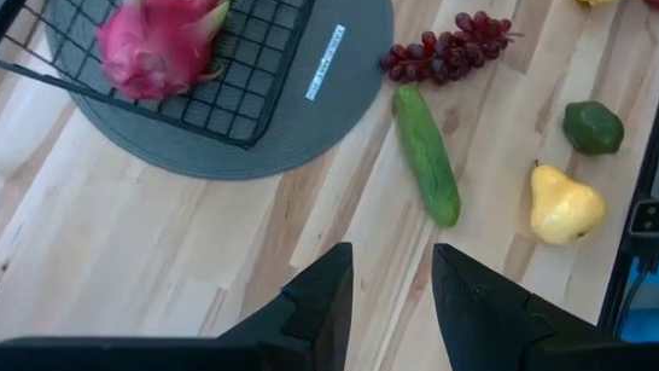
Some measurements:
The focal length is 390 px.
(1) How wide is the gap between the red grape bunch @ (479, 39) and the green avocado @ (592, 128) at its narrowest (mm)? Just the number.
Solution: 101
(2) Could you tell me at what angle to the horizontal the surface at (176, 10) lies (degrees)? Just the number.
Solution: 36
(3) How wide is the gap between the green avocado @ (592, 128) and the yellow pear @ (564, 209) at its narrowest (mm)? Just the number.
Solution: 50
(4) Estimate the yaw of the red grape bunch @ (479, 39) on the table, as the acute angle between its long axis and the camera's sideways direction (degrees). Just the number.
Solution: 24
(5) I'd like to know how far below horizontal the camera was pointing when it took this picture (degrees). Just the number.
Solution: 81
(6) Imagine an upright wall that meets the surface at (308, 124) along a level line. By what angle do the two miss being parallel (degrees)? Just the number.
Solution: 89
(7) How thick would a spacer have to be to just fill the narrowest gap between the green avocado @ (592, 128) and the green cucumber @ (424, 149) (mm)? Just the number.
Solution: 156
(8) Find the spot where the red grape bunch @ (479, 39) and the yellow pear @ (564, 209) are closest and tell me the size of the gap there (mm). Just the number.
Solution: 129
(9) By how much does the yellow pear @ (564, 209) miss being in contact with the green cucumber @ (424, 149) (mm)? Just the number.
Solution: 79
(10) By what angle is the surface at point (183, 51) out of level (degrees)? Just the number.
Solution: 55
